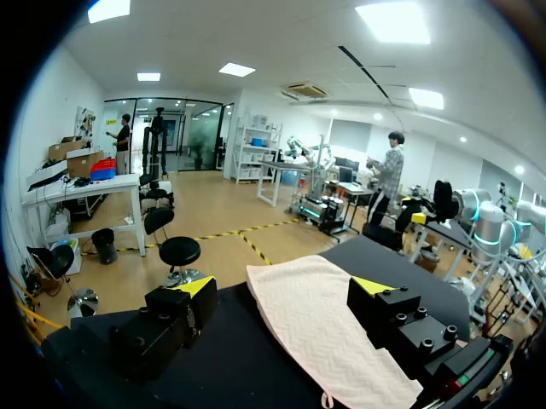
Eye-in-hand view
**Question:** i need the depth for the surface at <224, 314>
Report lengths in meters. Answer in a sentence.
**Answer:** The surface at <224, 314> is at a depth of 0.3 metres.

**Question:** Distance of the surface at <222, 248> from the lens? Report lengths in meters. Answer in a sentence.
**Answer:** The estimated depth of the surface at <222, 248> from the camera is 1.7 metres.

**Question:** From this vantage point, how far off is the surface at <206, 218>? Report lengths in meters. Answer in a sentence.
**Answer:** Measured from the camera, the surface at <206, 218> is 2.2 metres away.

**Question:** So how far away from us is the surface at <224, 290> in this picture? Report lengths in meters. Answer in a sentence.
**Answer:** From where the picture was taken, the surface at <224, 290> is about 0.4 metres away.

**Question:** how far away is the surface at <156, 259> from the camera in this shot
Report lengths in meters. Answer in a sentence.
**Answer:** The surface at <156, 259> lies at roughly 1.3 metres from the camera.

